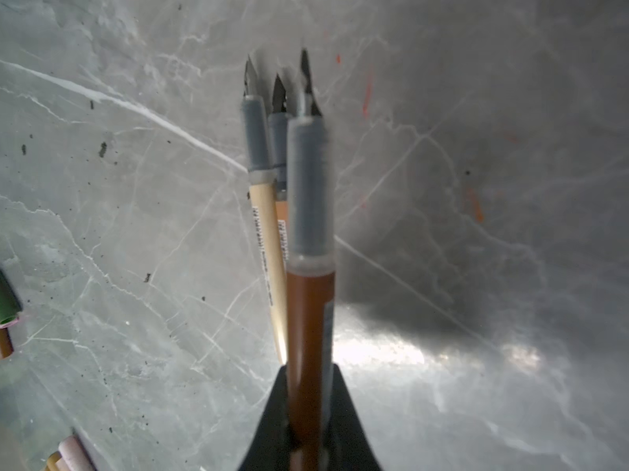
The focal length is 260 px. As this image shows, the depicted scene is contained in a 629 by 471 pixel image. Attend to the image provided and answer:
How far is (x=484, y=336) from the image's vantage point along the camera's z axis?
0.322 ft

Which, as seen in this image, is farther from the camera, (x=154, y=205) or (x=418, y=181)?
(x=154, y=205)

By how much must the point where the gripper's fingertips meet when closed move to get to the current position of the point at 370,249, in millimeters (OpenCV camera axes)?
(26, -43, 10)

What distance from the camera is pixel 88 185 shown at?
17.0 centimetres

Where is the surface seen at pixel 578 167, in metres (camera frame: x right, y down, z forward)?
(0.076, -0.019, 0.078)

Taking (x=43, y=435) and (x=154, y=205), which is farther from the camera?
(x=43, y=435)

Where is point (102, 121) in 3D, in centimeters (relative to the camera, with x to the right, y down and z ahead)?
(-12.6, -6.4, 15.2)

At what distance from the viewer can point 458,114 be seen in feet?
0.282

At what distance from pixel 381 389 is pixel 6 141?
312mm

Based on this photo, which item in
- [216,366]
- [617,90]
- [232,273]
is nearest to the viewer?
[617,90]

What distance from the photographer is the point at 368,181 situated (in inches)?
3.97

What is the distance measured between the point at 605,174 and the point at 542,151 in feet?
0.054

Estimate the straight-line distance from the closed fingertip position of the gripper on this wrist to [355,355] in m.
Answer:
0.032

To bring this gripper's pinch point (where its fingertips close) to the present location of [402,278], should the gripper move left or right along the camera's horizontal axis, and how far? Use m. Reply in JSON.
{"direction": "right", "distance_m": 0.038}

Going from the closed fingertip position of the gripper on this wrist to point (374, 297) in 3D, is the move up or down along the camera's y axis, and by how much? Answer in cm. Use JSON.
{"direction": "up", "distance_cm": 2.4}

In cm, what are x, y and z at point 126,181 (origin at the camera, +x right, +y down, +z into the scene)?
(-11.2, -3.1, 15.4)

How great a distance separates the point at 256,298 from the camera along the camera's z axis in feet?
0.441

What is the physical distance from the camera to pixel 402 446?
121mm

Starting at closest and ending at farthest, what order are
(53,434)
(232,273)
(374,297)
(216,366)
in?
1. (374,297)
2. (232,273)
3. (216,366)
4. (53,434)

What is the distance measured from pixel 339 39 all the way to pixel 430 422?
5.71 inches

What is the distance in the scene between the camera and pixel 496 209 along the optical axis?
0.289 feet

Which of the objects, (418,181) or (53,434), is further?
(53,434)

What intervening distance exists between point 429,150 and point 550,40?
4.0cm

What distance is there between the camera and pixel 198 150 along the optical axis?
0.422 ft

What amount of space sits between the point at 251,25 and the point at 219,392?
7.16 inches

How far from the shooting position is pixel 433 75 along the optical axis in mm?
86
